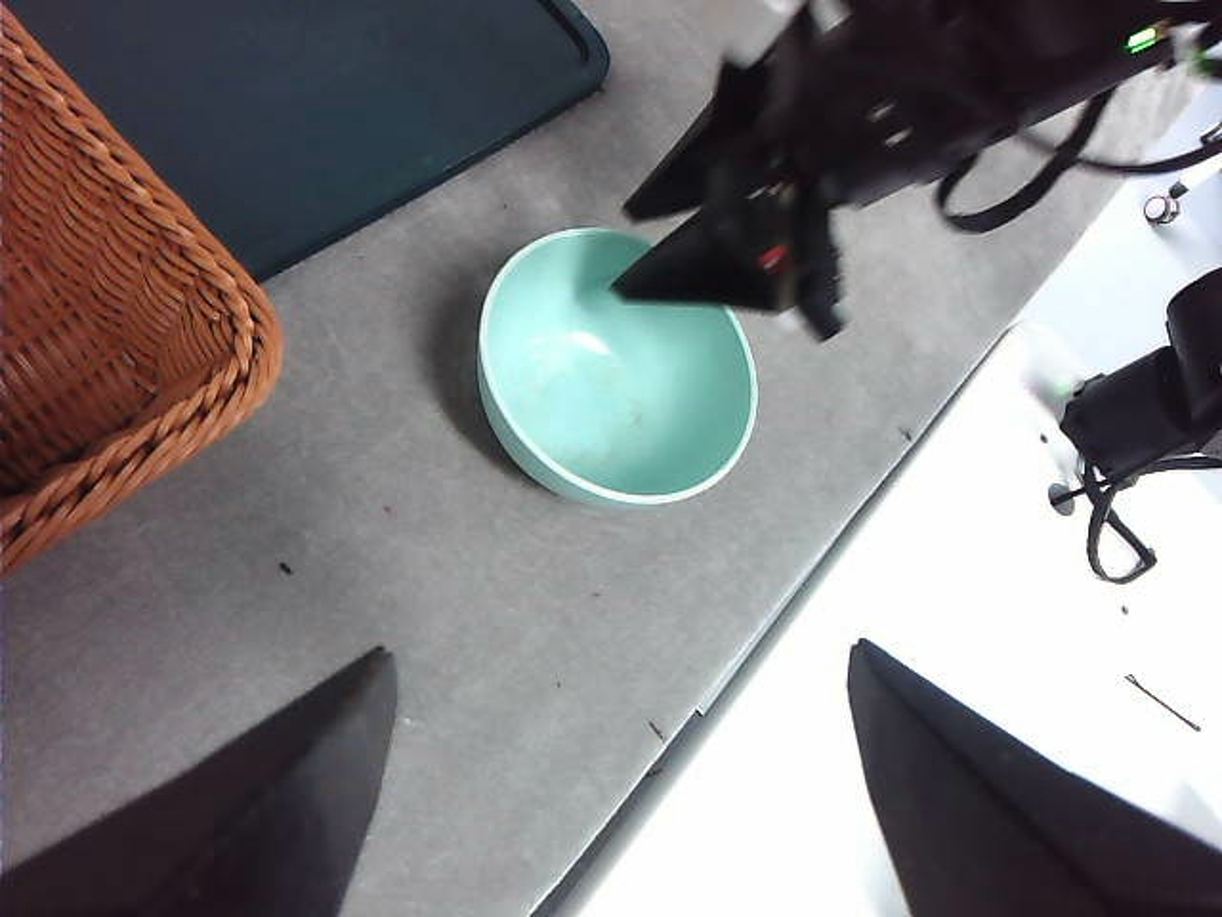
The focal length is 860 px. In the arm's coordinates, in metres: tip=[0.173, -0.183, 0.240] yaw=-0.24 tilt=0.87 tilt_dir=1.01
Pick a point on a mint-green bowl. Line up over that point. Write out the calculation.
Mint-green bowl: at (617, 400)
Where the gripper would land: (413, 799)
Gap right in the image ≈ 0.073 m
Gap up in the image ≈ 0.172 m
Image right, in the arm's axes = (cos(yaw), sin(yaw)) = (cos(-0.24), sin(-0.24)) = (0.971, -0.238)
Image up, in the arm's axes = (-sin(yaw), cos(yaw)) = (0.238, 0.971)
Move = gap right × image right + gap up × image up = 0.073 × (0.971, -0.238) + 0.172 × (0.238, 0.971) = (0.112, 0.150) m
New position = tip + move = (0.173, -0.183) + (0.112, 0.150) = (0.285, -0.033) m
Distance to move = √(0.112² + 0.150²) = 0.187 m
Lined up before the move (within 0.02 m)? 0.187 ≥ 0.02, so no
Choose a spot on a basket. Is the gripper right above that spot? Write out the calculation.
Basket: at (138, 335)
Where the gripper would land: (413, 799)
Gap right in the image ≈ -0.115 m
Gap up in the image ≈ 0.147 m
Image right, in the arm's axes = (cos(yaw), sin(yaw)) = (cos(-0.24), sin(-0.24)) = (0.971, -0.238)
Image up, in the arm's axes = (-sin(yaw), cos(yaw)) = (0.238, 0.971)
Move = gap right × image right + gap up × image up = -0.115 × (0.971, -0.238) + 0.147 × (0.238, 0.971) = (-0.077, 0.170) m
New position = tip + move = (0.173, -0.183) + (-0.077, 0.170) = (0.096, -0.013) m
Distance to move = √((-0.077)² + 0.170²) = 0.187 m
Lined up (within 0.02 m)? 0.187 ≥ 0.02, so no
